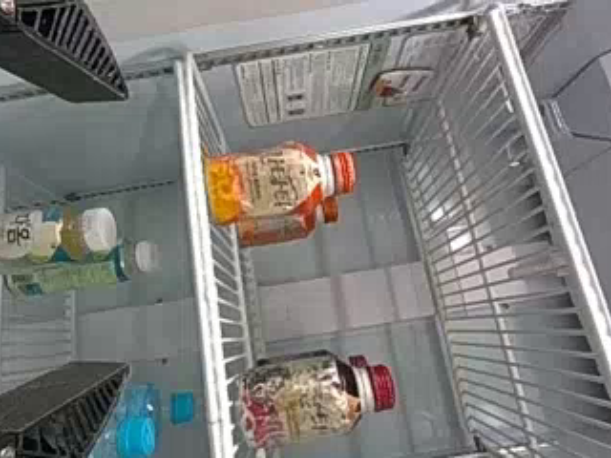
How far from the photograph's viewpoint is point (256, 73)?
442mm

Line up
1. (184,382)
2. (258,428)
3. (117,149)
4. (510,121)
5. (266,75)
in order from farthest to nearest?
(184,382) > (117,149) > (266,75) > (510,121) > (258,428)

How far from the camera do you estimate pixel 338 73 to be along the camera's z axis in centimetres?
47.0

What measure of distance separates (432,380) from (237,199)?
1.520ft

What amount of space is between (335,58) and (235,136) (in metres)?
0.19

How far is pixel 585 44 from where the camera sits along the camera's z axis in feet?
1.65

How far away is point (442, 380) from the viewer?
64.5cm

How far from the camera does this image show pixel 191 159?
34.2 cm

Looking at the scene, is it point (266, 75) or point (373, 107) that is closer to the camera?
point (266, 75)

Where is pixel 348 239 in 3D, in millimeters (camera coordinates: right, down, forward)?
(71, 18, 705)

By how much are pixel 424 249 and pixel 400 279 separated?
0.07 m

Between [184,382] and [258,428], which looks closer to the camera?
[258,428]

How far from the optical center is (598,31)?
1.574 feet

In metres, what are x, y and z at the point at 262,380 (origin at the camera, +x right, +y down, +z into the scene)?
(-0.037, 0.130, 0.353)

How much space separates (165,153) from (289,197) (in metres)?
0.32

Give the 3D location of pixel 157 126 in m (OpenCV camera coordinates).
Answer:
(-0.190, -0.131, 0.521)

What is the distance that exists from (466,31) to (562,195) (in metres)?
0.20

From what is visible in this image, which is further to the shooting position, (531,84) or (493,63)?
(531,84)

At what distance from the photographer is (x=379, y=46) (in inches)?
17.14

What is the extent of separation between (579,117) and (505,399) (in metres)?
0.39

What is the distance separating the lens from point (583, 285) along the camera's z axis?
0.31 metres

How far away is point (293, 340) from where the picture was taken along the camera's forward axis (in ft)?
2.13

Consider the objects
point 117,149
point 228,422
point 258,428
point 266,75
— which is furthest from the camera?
point 117,149
